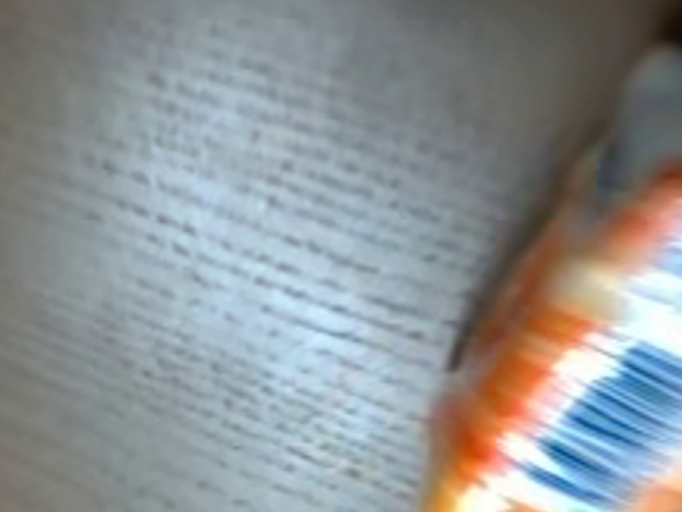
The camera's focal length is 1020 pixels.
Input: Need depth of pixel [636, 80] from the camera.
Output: Somewhere near 6.0in.
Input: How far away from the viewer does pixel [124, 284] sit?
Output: 7.6in.
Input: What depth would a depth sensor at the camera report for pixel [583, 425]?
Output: About 4.7in.
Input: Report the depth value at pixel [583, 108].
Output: The camera is 6.3in from pixel [583, 108].
